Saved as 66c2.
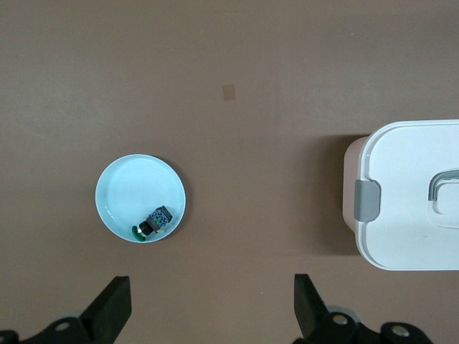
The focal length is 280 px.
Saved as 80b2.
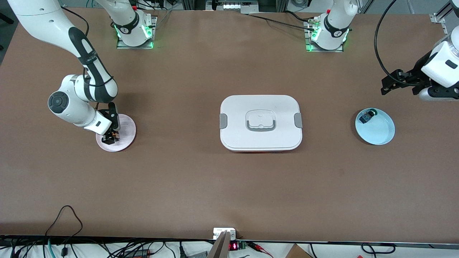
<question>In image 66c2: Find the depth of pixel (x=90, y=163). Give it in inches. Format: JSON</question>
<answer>{"value_in": 22.9}</answer>
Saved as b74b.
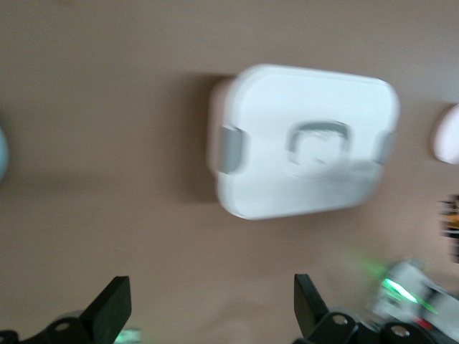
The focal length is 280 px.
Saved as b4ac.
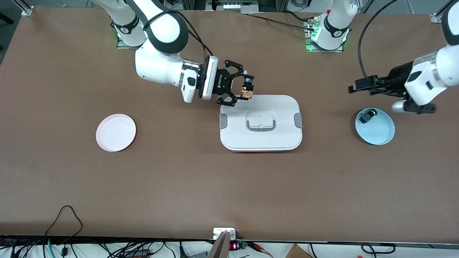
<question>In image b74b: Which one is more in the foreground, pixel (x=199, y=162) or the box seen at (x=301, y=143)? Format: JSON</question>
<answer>{"value": "box seen at (x=301, y=143)"}</answer>
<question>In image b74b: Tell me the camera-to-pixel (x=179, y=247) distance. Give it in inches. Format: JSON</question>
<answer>{"value_in": 23.8}</answer>
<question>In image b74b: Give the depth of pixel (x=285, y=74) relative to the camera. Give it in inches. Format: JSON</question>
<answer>{"value_in": 15.3}</answer>
